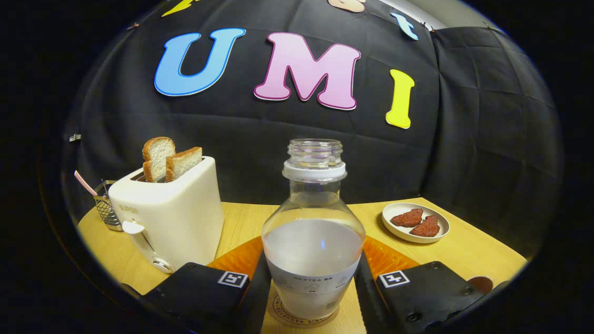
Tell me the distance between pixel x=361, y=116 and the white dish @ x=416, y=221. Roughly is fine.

approx 438 millimetres

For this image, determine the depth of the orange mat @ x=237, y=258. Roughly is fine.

It's about 96 millimetres away.

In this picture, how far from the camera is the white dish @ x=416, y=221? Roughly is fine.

Its depth is about 352 millimetres.

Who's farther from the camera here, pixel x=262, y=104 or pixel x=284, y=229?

Pixel x=262, y=104 is further.

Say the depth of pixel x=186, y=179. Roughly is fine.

Close to 186 millimetres.

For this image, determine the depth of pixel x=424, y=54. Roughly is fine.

Around 562 millimetres.

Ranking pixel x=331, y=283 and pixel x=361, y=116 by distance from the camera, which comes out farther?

The more distant is pixel x=361, y=116.

